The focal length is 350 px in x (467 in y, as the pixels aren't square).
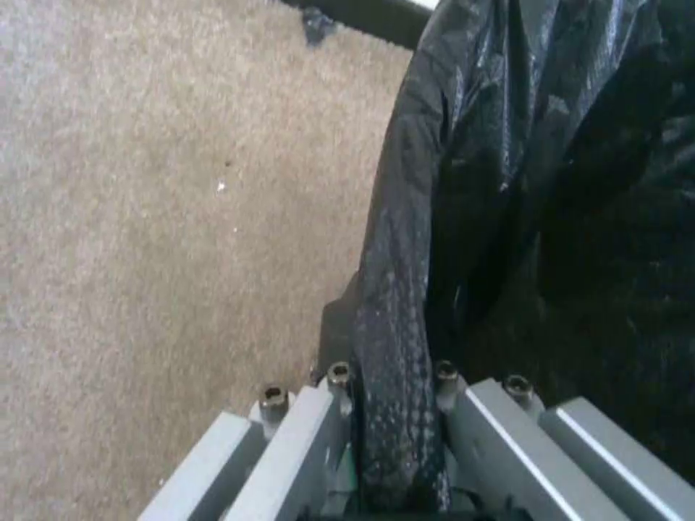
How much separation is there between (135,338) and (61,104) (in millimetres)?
199

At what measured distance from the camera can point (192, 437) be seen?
1.035ft

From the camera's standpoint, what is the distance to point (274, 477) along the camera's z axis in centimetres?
7.3

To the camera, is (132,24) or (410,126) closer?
(410,126)

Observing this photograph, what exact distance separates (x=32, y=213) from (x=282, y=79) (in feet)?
0.913

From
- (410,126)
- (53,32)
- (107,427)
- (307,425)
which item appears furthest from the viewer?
(53,32)

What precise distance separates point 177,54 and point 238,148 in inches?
4.37

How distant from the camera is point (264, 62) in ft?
1.446

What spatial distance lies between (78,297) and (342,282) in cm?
25.1

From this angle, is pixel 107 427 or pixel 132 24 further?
pixel 132 24

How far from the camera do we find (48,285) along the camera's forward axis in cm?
31.1

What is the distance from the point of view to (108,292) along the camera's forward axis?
1.062 ft

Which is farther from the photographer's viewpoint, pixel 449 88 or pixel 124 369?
pixel 124 369

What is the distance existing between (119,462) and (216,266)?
0.496 ft

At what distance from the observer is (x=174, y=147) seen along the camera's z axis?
378 millimetres

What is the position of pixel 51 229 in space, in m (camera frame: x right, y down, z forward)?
(-0.271, -0.024, 0.322)

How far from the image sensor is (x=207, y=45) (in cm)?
42.1

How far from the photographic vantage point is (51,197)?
0.329m

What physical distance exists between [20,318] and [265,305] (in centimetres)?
20.6

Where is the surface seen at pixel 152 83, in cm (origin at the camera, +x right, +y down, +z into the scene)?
(-21.5, -15.0, 38.8)

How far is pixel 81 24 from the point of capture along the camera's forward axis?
37.9 cm

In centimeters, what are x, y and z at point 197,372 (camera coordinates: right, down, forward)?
(-14.0, 7.6, 33.1)

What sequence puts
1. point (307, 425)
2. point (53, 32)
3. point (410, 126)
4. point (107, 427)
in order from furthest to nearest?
point (53, 32)
point (107, 427)
point (410, 126)
point (307, 425)
